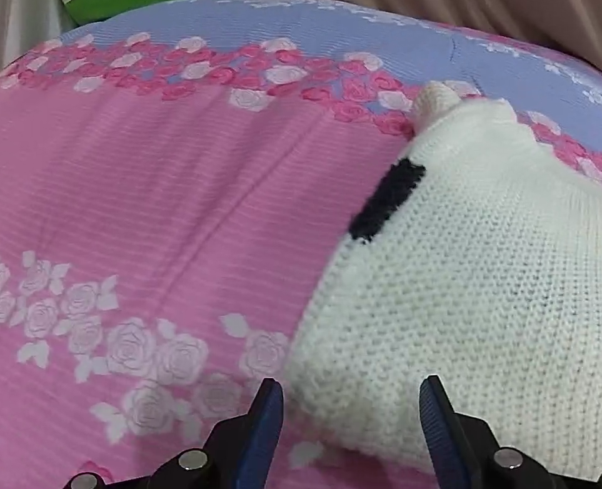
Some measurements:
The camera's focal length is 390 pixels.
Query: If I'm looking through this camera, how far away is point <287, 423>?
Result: approx. 14.0 centimetres
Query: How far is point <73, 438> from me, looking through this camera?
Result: approx. 13.0 centimetres
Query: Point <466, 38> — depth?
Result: approx. 39.2 centimetres
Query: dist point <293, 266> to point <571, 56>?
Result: approx. 57.7 centimetres
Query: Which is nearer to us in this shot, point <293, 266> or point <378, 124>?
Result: point <293, 266>
